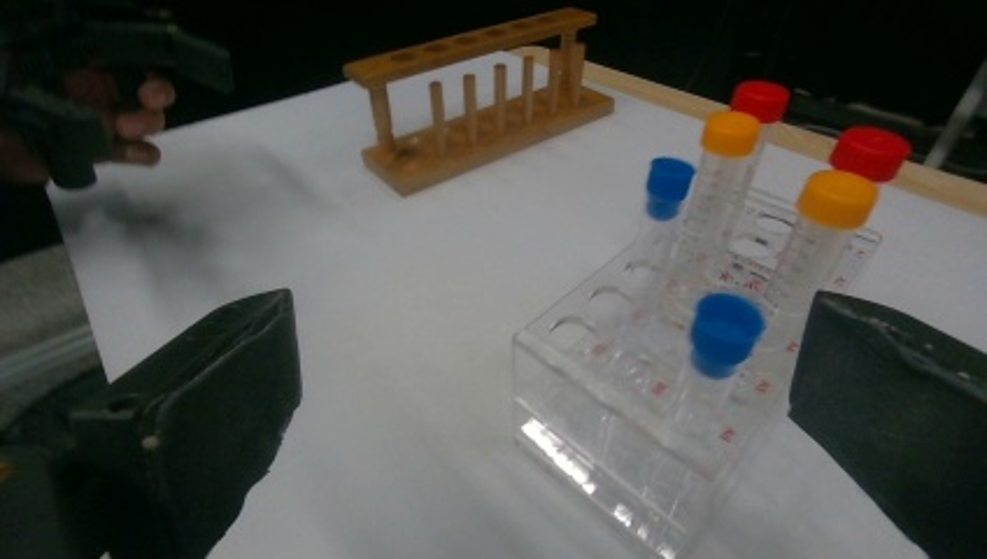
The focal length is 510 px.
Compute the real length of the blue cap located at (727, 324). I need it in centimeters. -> 2.1 cm
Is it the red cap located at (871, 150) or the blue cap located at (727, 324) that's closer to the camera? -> the blue cap
